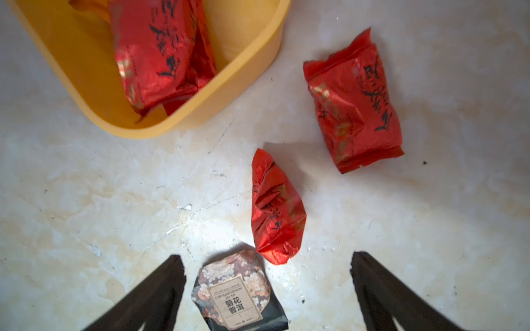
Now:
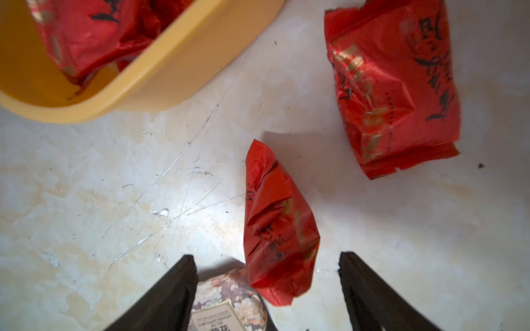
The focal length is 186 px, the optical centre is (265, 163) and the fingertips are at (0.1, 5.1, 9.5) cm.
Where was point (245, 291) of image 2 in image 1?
[252, 267]
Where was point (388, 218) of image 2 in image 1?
[360, 205]
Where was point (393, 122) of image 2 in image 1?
[352, 132]
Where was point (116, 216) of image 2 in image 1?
[150, 212]
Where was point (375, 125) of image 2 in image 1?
[341, 135]
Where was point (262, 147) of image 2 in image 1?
[263, 153]
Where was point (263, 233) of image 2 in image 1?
[266, 208]
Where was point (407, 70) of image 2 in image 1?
[358, 98]
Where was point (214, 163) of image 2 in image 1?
[228, 167]
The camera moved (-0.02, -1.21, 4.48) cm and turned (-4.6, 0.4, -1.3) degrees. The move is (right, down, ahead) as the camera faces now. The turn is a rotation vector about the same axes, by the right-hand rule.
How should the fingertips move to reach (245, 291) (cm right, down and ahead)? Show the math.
In image 1: (252, 267)
Lens distortion: small
With the camera's turn undone = (252, 267) rotated by (4.6, -0.4, 1.3) degrees = (249, 248)
Parallax in y = 248 − 291 = -43 px
Pixels from centre = 248 − 163 = 85 px
Depth = (focal length × move down − pixels from centre × move ahead) / parallax = (186 × (-1.21) − 85 × 4.48) / (-43) = (-225.06 − 380.8) / (-43) = -605.86 / (-43) = 14.1 cm
Right of the camera ≈ -1.6 cm
Down from the camera ≈ 9.1 cm
Offset = (right, down, depth) − fingertips = (-1.6, 9.1, 14.1) − (0.1, 5.1, 9.5) = (-1.7, 4.0, 4.6) cm
Between the fingers? no
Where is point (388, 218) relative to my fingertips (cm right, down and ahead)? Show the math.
In image 1: (360, 205)
Lens distortion: small
With the camera's turn undone = (360, 205) rotated by (4.6, -0.4, 1.3) degrees = (356, 192)
Parallax in x = 356 − 388 = -32 px
Pixels from centre = 356 − 265 = 91 px
Depth = (focal length × move right − pixels from centre × move ahead) / parallax = (186 × (-0.02) − 91 × 4.48) / (-32) = (-3.72 − 407.68) / (-32) = -411.4 / (-32) = 12.9 cm
Right of the camera ≈ 8.6 cm
Down from the camera ≈ 3.6 cm
Offset = (right, down, depth) − fingertips = (8.6, 3.6, 12.9) − (0.1, 5.1, 9.5) = (8.5, -1.5, 3.4) cm
Between the fingers? no
